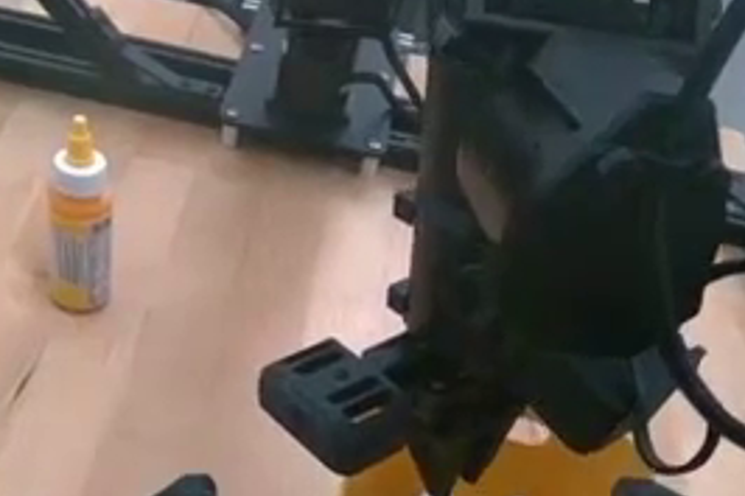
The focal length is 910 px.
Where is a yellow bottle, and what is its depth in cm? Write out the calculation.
Location: (79, 203)
Endpoints: (79, 116), (79, 312)
Size in pixels = 312 - 116 = 196 px
Actual size ≈ 11.3 cm
Depth = focal length · actual size / size in pixels = 910 · 11.3 / 196 = 52.5 cm
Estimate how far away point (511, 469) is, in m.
0.47
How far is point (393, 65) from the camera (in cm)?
68.3
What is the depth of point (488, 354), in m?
0.31
